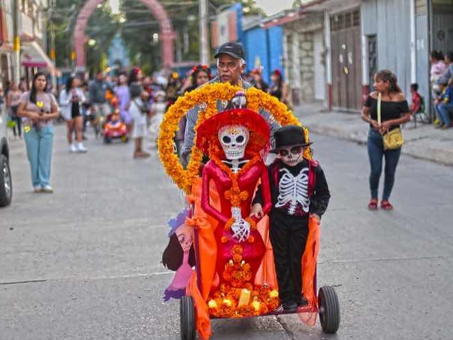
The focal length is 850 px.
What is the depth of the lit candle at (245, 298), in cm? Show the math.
Edges: (246, 288), (242, 306)
Physical size: about 11.2 cm
Apparent size = sqrt((246 - 242)^2 + (306 - 288)^2) = 18 px
Distance from the camera = focal length * physical size / apparent size = 850 * 11.2 / 18 = 528.9 cm
